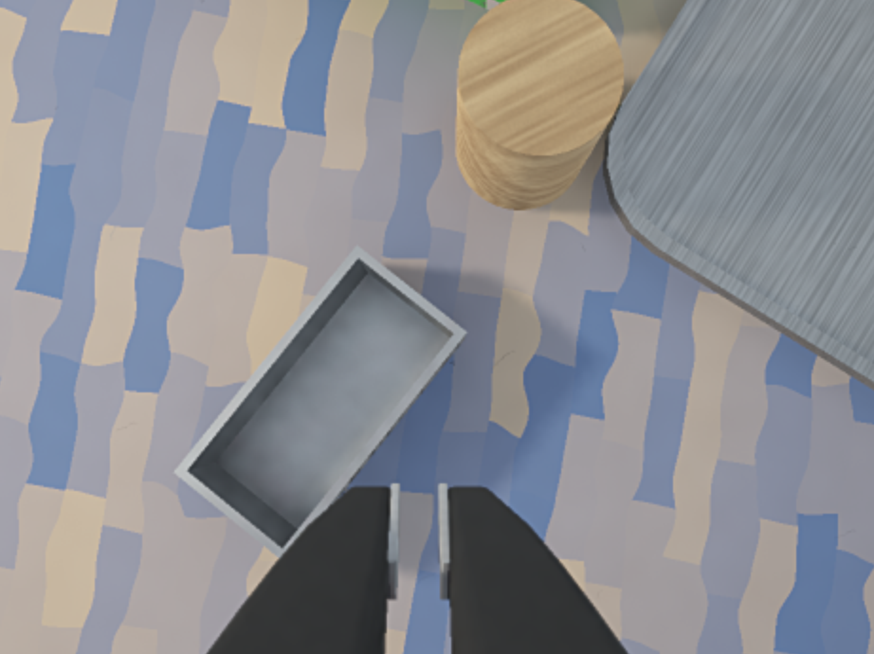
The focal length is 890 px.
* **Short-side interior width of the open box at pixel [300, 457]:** 4cm
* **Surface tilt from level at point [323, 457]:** 0 deg
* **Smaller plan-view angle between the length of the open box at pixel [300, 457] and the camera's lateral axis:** 51 deg
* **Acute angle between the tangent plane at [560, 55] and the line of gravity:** 90 deg
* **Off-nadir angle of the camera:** 4 deg
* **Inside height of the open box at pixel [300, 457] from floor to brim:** 4cm
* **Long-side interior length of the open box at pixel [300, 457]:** 9cm
